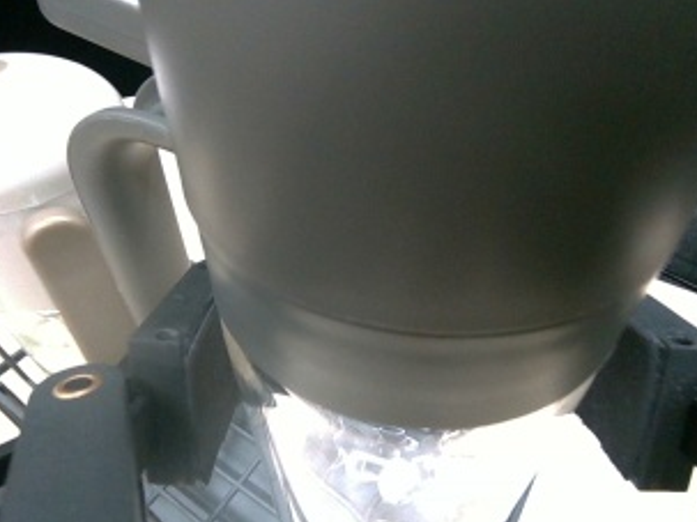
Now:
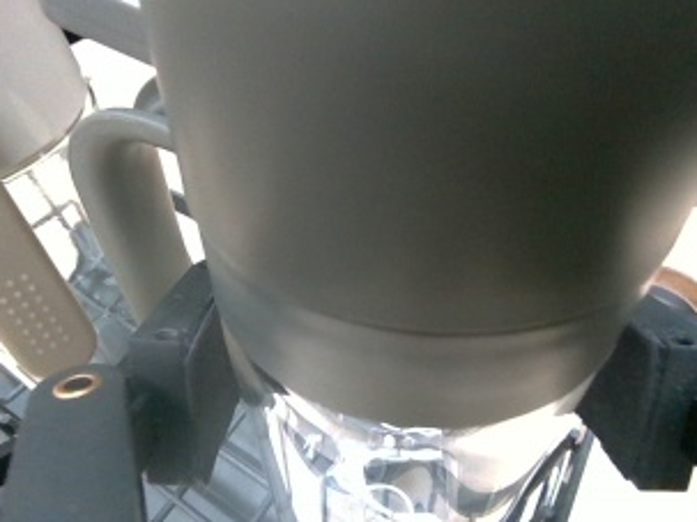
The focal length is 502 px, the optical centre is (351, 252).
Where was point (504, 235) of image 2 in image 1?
on the gripper
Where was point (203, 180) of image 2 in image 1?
on the gripper
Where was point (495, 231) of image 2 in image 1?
on the gripper
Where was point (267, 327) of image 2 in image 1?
on the gripper
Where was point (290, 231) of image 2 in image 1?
on the gripper
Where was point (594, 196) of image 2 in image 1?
on the gripper
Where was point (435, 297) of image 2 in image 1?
on the gripper
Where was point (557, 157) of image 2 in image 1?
on the gripper
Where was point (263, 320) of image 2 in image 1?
on the gripper
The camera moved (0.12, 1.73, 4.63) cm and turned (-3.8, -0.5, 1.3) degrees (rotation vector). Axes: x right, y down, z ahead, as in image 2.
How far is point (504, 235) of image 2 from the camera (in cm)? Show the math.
Match in image 1: it moves with the camera, so can't triangulate
Depth by eye ≈ 4.5 cm
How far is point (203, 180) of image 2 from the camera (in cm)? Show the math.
Match in image 1: it moves with the camera, so can't triangulate
Depth by eye ≈ 5.2 cm
